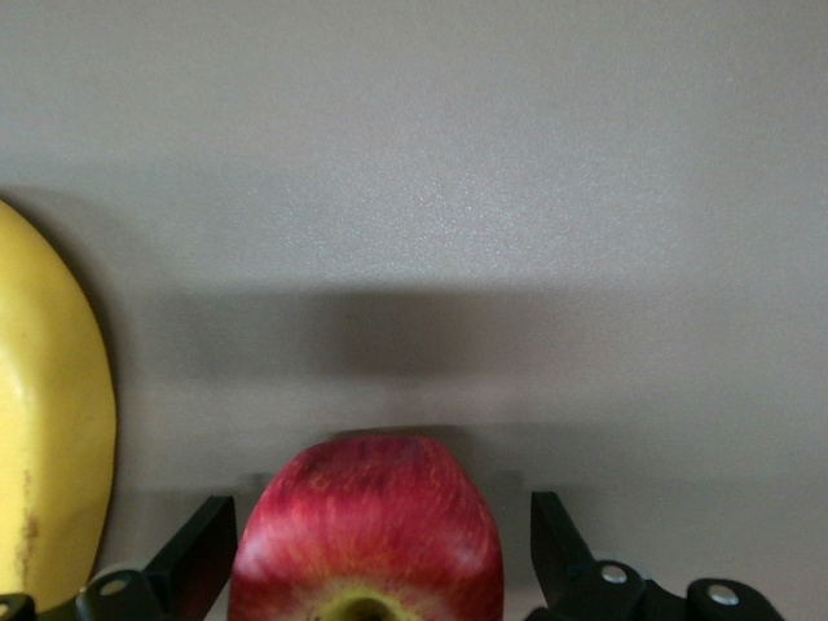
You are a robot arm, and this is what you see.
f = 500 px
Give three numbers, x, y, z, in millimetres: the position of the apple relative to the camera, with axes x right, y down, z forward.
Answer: (-10, 45, 105)
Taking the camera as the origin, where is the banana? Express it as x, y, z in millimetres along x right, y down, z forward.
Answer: (-97, 17, 133)
